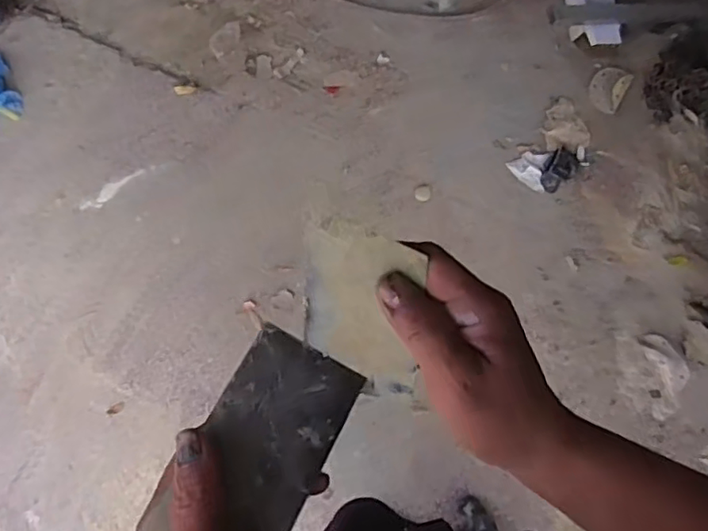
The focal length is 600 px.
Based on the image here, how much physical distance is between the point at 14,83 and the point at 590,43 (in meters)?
1.63

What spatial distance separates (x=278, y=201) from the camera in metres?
1.62

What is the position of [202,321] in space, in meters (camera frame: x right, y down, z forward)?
(-0.380, 0.136, 1.567)

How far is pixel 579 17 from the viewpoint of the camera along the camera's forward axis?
1.55 m

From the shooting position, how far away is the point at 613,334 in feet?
4.79

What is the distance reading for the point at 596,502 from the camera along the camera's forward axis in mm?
348

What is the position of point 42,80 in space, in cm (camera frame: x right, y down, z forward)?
(-89.3, -53.6, 173.1)

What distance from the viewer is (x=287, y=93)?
1671 millimetres

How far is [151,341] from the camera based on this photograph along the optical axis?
1.55 metres

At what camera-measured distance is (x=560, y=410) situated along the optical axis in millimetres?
368

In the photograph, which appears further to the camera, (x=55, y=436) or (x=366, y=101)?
(x=366, y=101)

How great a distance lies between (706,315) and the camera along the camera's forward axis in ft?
4.65

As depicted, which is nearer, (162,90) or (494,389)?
(494,389)

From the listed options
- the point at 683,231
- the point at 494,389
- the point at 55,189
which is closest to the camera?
the point at 494,389

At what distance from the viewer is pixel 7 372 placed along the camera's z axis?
1.55 meters

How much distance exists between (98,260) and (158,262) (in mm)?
155

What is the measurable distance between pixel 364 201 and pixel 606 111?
0.70 m

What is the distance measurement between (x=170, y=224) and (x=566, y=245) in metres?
1.04

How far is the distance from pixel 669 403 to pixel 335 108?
1123 mm

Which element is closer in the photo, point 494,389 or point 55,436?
point 494,389

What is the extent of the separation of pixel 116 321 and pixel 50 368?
18.7 centimetres

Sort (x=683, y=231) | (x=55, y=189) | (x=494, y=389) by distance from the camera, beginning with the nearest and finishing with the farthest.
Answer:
(x=494, y=389), (x=683, y=231), (x=55, y=189)

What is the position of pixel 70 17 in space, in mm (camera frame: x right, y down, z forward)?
(-849, -748, 1784)
